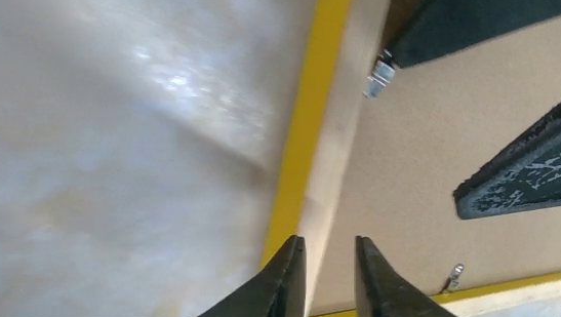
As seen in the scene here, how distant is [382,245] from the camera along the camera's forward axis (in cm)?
19.6

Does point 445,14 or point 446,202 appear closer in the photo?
point 445,14

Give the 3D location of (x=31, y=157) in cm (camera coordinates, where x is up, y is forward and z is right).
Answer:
(0.0, 13.2, -6.9)

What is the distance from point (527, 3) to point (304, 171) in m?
0.096

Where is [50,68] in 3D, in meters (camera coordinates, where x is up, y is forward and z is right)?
(0.024, 0.128, -0.061)

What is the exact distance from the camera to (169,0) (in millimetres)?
135

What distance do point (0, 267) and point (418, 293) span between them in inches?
4.77

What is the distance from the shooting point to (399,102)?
0.174 metres

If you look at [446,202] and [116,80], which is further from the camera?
[446,202]

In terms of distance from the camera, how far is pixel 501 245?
24.4 cm

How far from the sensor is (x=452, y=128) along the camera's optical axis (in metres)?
0.193

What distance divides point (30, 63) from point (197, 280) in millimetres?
91

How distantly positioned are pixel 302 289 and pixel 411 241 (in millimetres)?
124

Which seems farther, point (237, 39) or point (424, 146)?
point (424, 146)

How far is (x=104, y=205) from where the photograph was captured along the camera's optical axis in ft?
0.477

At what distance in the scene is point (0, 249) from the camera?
5.36 inches

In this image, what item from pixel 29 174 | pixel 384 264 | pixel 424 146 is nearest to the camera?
pixel 384 264

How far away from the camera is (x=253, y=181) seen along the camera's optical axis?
0.167 meters

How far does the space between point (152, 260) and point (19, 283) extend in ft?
0.127

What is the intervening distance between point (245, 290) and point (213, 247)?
0.247 feet

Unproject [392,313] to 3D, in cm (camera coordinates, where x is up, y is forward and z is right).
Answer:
(-2.9, 8.0, 2.1)

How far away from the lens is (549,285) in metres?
0.278

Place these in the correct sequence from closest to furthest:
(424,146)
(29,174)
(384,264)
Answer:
(384,264), (29,174), (424,146)
